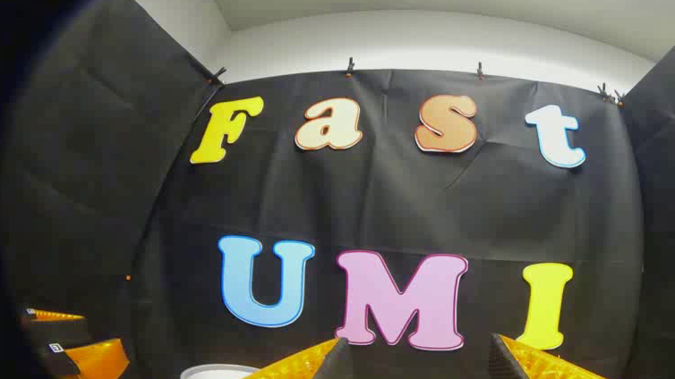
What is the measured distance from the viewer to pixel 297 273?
0.766 metres

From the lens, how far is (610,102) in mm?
761

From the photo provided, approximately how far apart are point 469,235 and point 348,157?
17.77 inches

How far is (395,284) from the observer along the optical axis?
0.681 meters

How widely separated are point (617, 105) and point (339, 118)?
1213mm

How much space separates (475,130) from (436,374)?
0.859 meters

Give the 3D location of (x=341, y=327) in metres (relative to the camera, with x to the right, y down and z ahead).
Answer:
(-0.009, 0.406, 0.671)

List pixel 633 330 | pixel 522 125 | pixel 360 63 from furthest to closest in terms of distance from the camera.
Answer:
pixel 360 63, pixel 522 125, pixel 633 330

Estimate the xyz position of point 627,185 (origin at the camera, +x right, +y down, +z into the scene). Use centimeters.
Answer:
(95.0, -5.1, 58.7)

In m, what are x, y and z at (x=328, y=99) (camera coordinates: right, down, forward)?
(-0.052, -0.388, 1.050)

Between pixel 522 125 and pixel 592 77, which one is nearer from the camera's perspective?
pixel 522 125

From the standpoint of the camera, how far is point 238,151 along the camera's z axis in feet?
3.340

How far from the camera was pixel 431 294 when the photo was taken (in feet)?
2.115

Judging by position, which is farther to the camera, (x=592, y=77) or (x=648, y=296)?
(x=592, y=77)

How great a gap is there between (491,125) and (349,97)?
20.73 inches

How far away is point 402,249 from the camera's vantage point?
72.0 centimetres

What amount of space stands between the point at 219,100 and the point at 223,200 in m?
0.570

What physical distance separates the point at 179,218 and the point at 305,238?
0.538 metres

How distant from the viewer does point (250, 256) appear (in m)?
0.820

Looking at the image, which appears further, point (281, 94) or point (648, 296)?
point (281, 94)

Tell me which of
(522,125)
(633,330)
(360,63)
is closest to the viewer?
(633,330)

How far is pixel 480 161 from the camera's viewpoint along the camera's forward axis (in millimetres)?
788

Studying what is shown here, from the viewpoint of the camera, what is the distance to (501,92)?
3.018 feet
